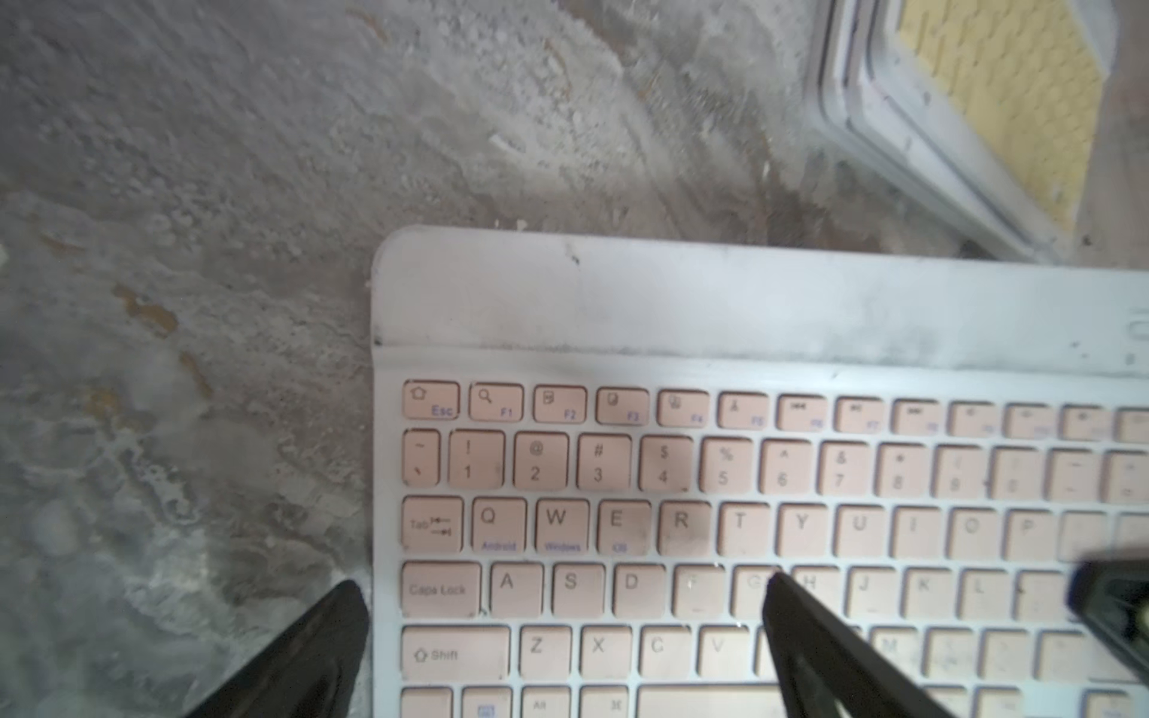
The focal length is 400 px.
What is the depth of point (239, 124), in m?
0.087
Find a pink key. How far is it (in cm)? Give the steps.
Pixel: (684, 521)
Opposite edges: (684, 501), (684, 556)
Apparent size = 556 - 501 = 55 px
Actual size ~ 1.4 cm
Distance = focal length * actual size / apparent size = 400 * 1.4 / 55 = 10.2 cm
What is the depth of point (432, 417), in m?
0.096
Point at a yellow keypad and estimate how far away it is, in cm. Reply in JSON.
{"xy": [995, 93], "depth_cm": 18.0}
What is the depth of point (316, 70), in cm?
9.2
